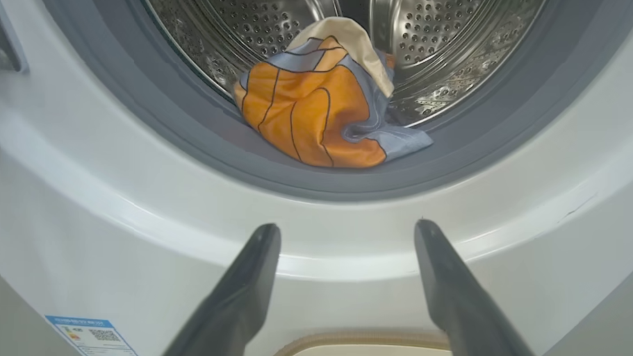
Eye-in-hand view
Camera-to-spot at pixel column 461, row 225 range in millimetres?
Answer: 264 millimetres
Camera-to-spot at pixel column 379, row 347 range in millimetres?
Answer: 332 millimetres
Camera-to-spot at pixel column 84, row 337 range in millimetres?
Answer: 374 millimetres
